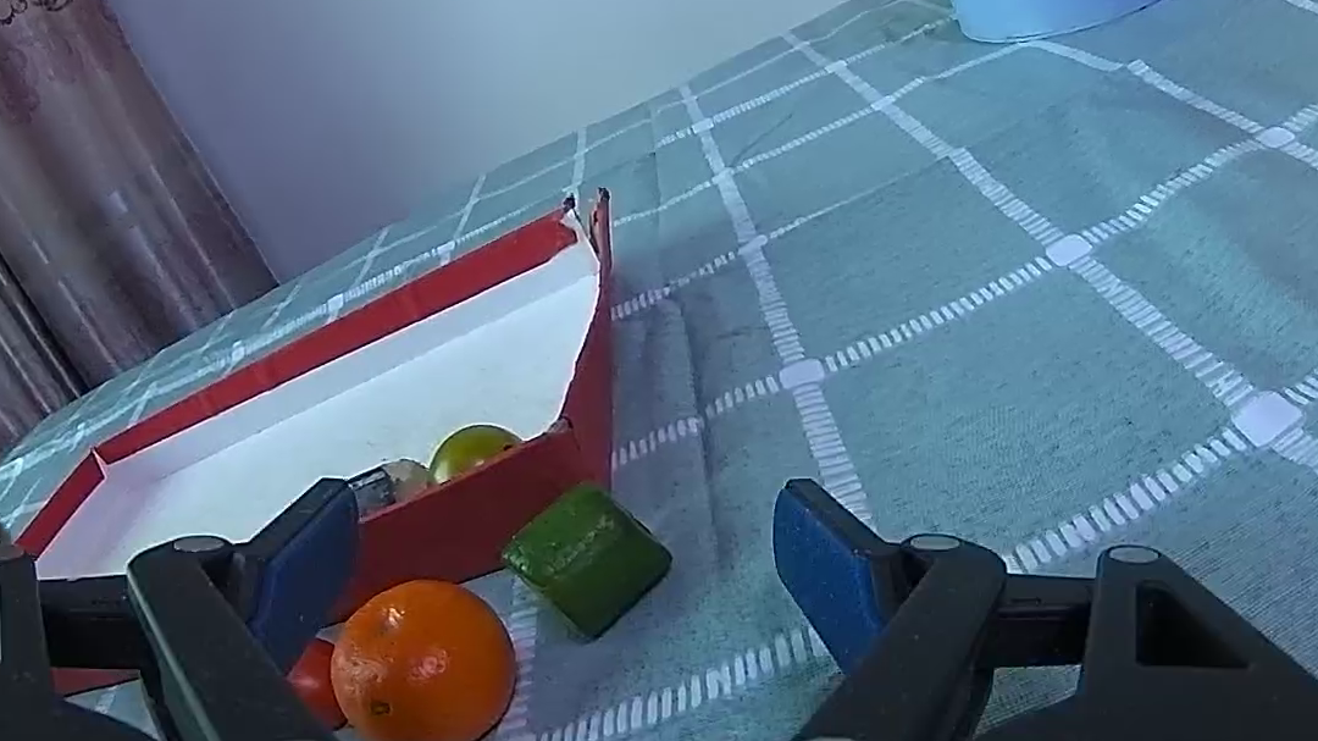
**Question:** What's the green chunk's width? Use a full sentence.
**Answer:** Width-wise, the green chunk comes in at 3.1 cm.

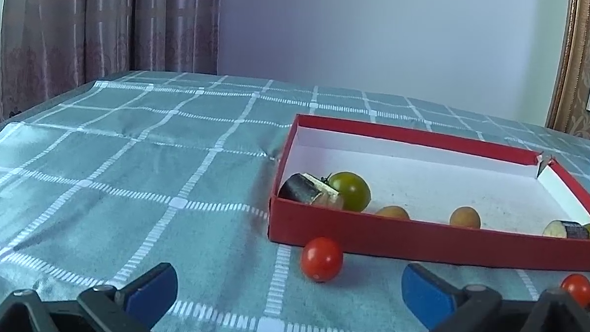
**Question:** What's the red tomato @ (323, 258)'s width? Use a full sentence.
**Answer:** Width-wise, the red tomato @ (323, 258) comes in at 2.4 cm.

